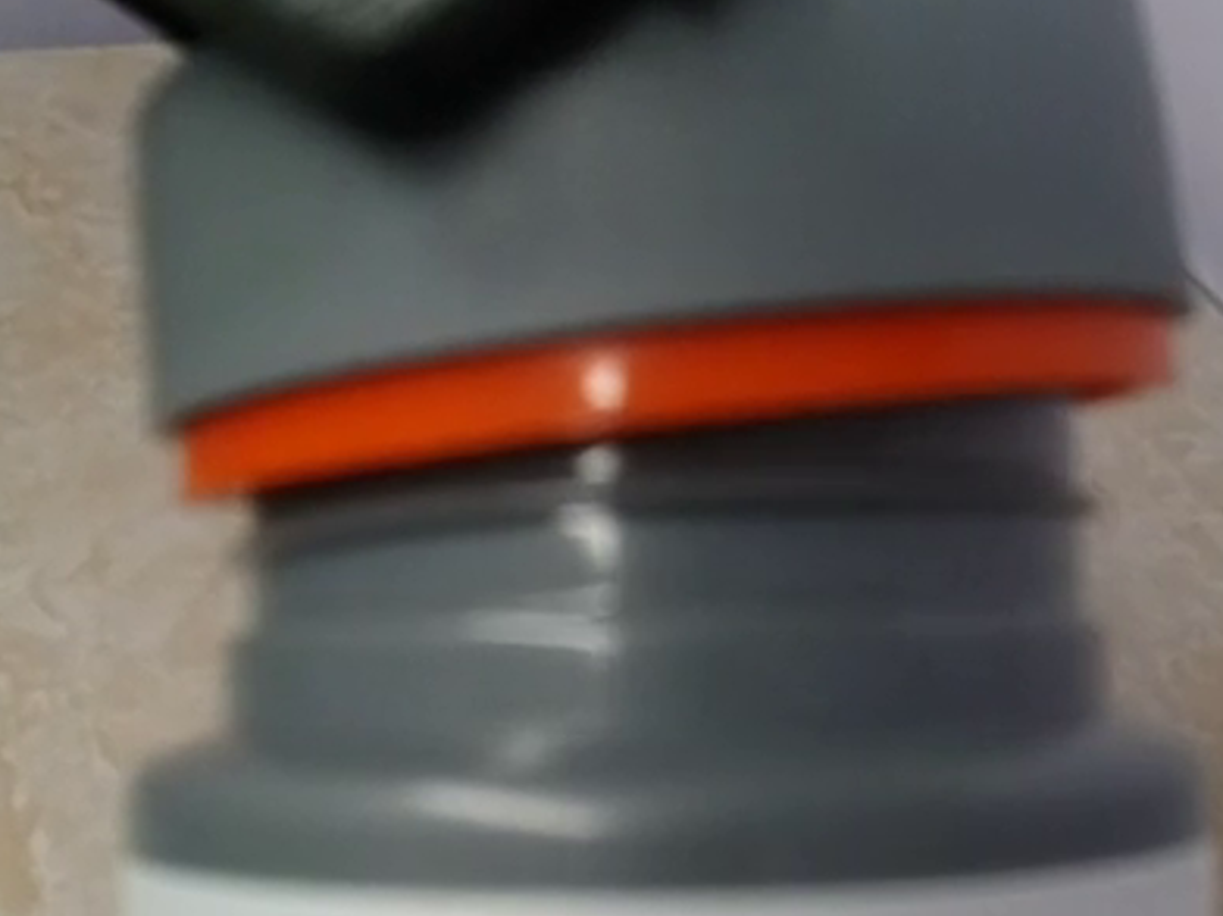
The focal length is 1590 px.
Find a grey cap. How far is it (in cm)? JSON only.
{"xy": [911, 110], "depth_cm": 5.4}
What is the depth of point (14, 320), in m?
0.513
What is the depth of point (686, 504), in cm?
5.9
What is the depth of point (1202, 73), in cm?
71.2
